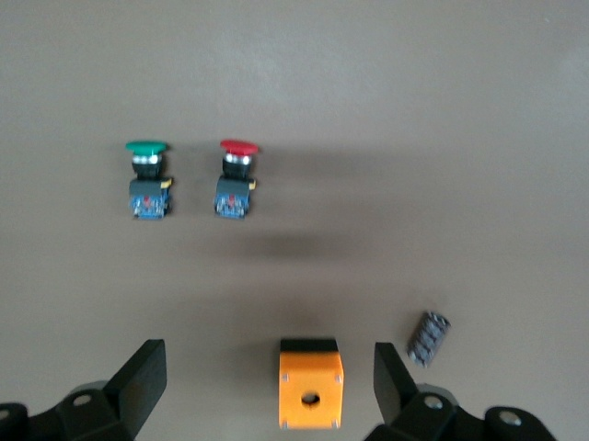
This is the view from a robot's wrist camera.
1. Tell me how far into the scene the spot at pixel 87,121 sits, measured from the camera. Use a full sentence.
The estimated depth of the spot at pixel 87,121 from the camera is 36.6 cm.
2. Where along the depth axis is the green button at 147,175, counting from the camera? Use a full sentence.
From where the picture was taken, the green button at 147,175 is about 35.9 cm away.
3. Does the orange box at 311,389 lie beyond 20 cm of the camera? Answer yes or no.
yes
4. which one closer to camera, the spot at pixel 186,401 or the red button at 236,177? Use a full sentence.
Between the spot at pixel 186,401 and the red button at 236,177, the one more in the foreground is the red button at 236,177.
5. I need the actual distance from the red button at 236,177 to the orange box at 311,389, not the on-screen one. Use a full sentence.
Taking depth into account, the red button at 236,177 and the orange box at 311,389 are 24.9 cm apart.
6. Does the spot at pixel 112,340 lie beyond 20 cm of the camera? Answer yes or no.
yes
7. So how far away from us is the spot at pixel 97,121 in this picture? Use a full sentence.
From the lens, the spot at pixel 97,121 is about 36.6 cm away.
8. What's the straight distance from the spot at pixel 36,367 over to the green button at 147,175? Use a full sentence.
The direct distance between the spot at pixel 36,367 and the green button at 147,175 works out to 30.8 cm.
